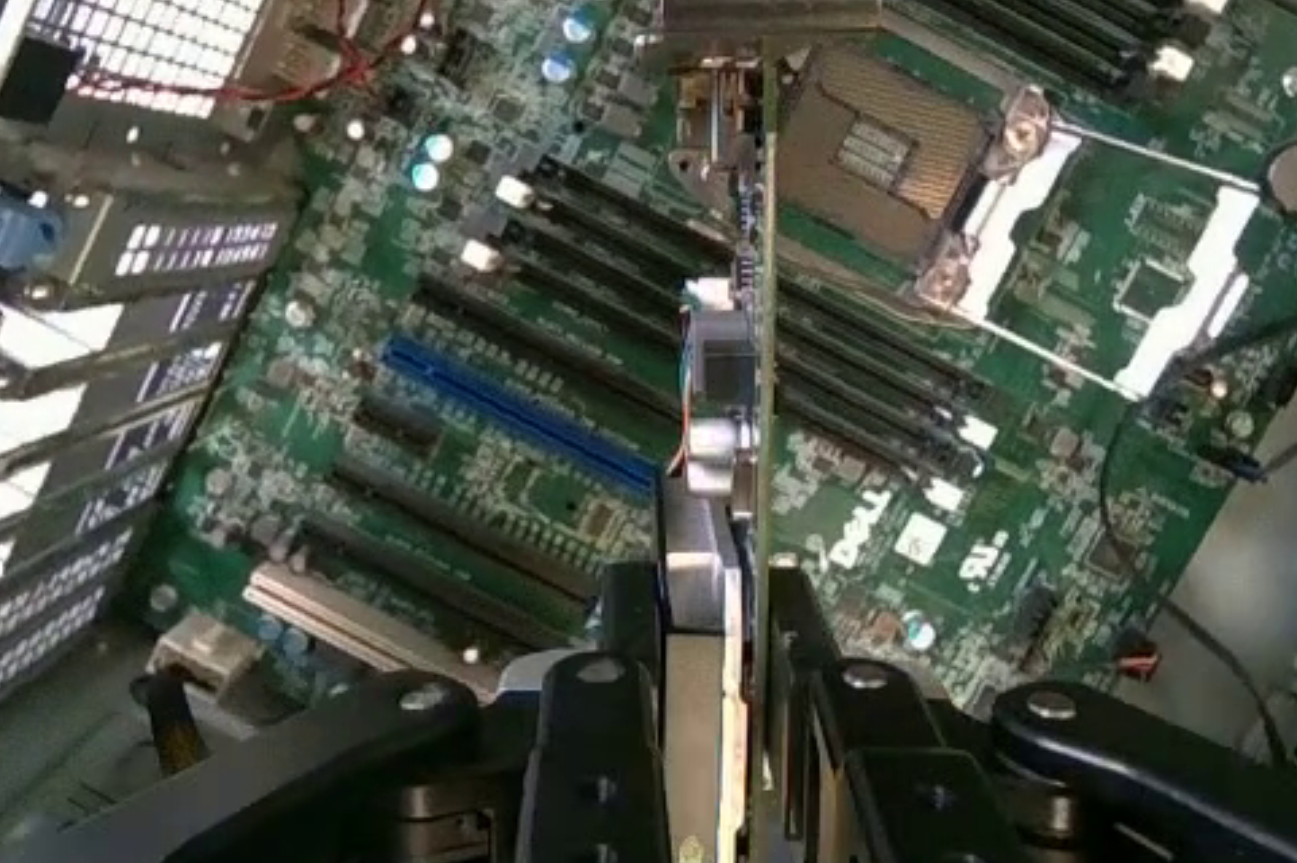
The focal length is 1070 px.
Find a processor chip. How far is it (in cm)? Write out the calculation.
Pixel: (877, 152)
Endpoints: (837, 224), (914, 79)
Size in the image = √((914 − 837)² + (224 − 79)²) = 164 px
Actual size ≈ 4.7 cm
Depth = focal length × actual size / size in the image = 1070 × 4.7 / 164 = 30.7 cm
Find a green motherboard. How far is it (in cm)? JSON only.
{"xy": [440, 430], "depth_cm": 32.0}
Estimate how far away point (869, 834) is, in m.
0.080
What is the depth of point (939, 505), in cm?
29.7
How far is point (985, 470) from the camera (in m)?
0.312
